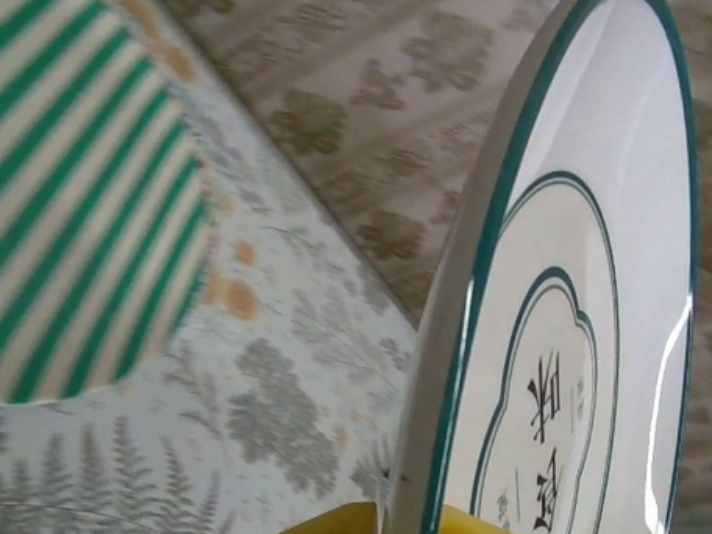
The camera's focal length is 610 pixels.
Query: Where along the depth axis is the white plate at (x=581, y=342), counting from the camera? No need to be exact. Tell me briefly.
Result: The distance between the lens and the white plate at (x=581, y=342) is 16 cm.
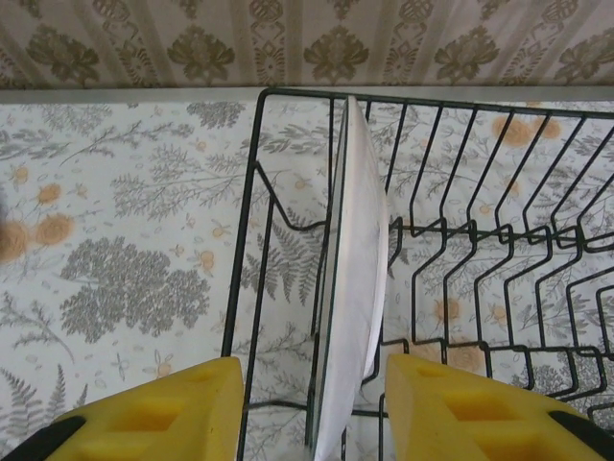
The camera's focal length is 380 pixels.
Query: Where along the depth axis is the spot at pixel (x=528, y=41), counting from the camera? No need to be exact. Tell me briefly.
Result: The distance between the lens and the spot at pixel (x=528, y=41) is 39 cm.
